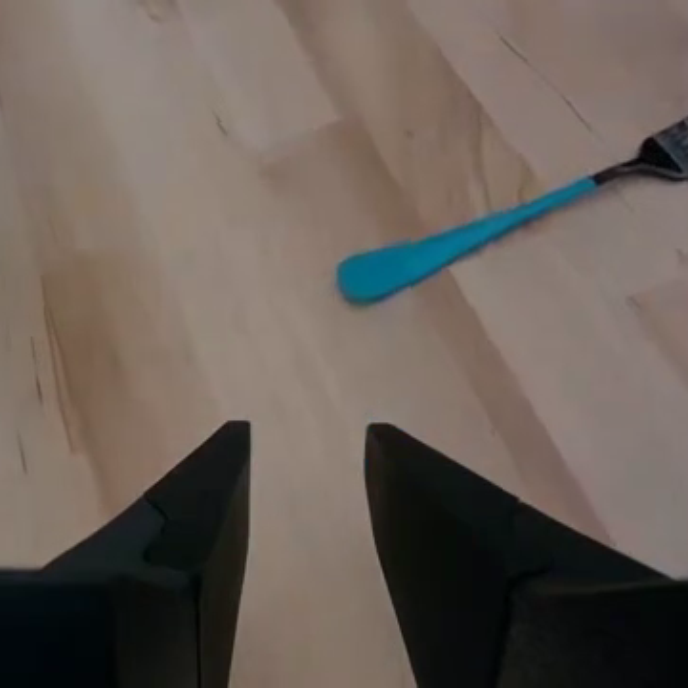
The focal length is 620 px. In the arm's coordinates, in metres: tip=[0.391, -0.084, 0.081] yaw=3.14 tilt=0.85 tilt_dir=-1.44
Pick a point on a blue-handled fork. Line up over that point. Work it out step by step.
Blue-handled fork: pixel (564, 192)
Spot straight below the gripper: (339, 548)
Offset right in the picture ≈ 0.088 m
Offset up in the picture ≈ 0.118 m
Picture right, in the arm's axes = (cos(yaw), sin(yaw)) = (cos(3.14), sin(3.14)) = (-1.000, 0.002)
Picture up, in the arm's axes = (-sin(yaw), cos(yaw)) = (-0.002, -1.000)
Move = offset right × picture right + offset up × picture up = 0.088 × (-1.000, 0.002) + 0.118 × (-0.002, -1.000) = (-0.088, -0.118) m
Target = tip + move = (0.391, -0.084) + (-0.088, -0.118) = (0.303, -0.202) m
Length of the move = √((-0.088)² + (-0.118)²) = 0.147 m
Lined up before the move (within 0.02 m)? 0.147 ≥ 0.02, so no
